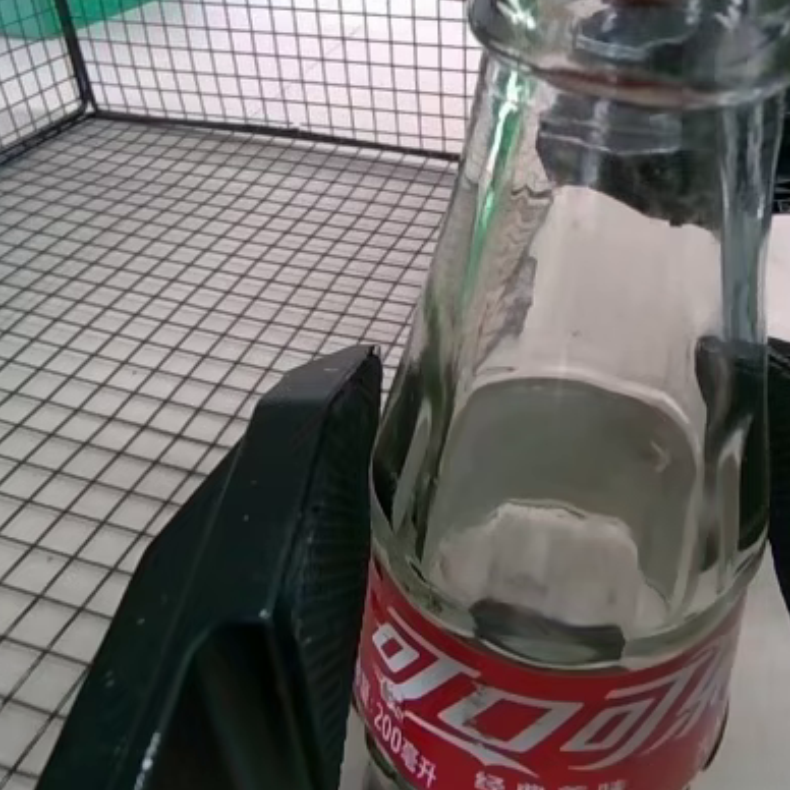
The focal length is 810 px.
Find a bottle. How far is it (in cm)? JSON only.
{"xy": [605, 43], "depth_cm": 7.0}
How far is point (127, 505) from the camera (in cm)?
22.5
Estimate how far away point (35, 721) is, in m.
0.173
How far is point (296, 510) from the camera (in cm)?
6.9
